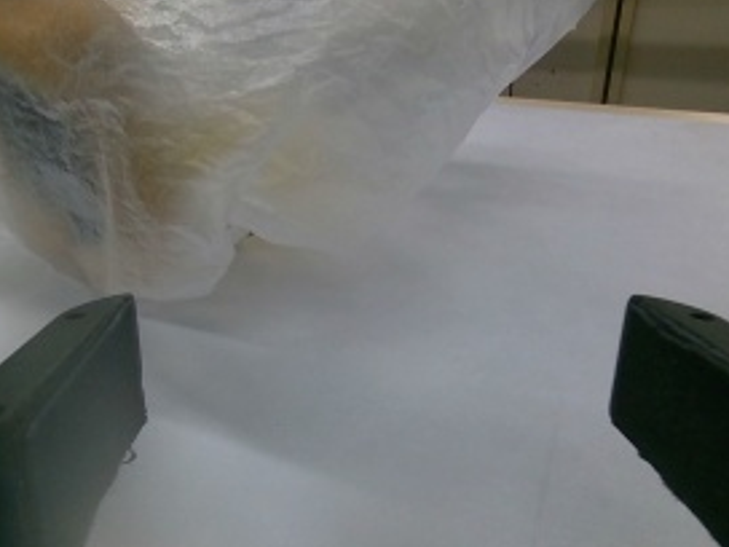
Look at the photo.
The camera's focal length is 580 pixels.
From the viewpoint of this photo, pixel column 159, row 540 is 6.8 inches away.
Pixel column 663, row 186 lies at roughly 12.9 inches from the camera.
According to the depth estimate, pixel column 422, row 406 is 8.3 inches from the camera.
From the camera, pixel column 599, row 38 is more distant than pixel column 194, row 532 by 49.1 inches.
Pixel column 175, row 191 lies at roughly 7.6 inches from the camera.
